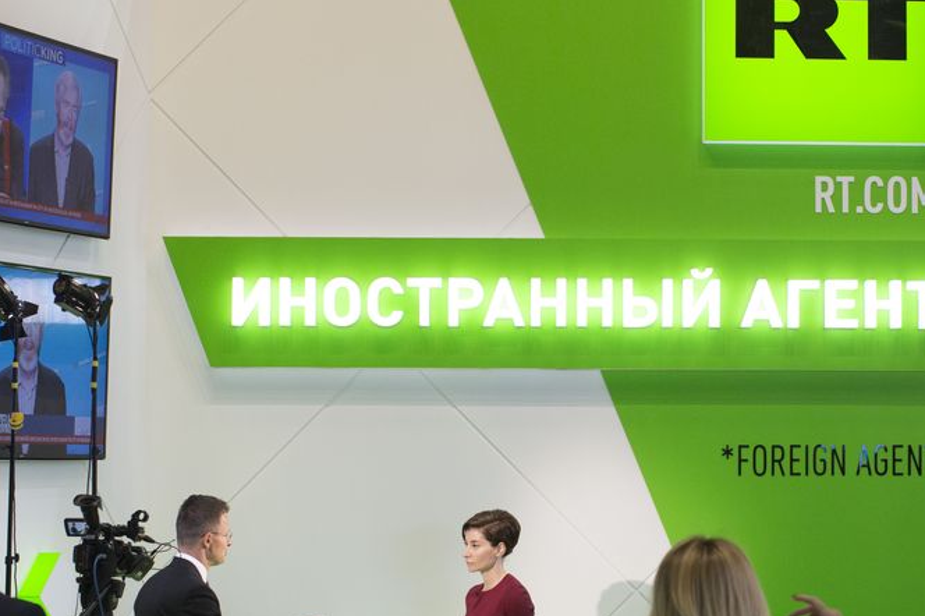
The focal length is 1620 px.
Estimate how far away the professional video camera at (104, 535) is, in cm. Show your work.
Opposite edges: (68, 535), (150, 536)
True size ≈ 23.2 cm
Apparent size = √((150 − 68)² + (536 − 535)²) = 82 px
Distance = focal length × true size ÷ apparent size = 1620 × 23.2 ÷ 82 = 458.3 cm
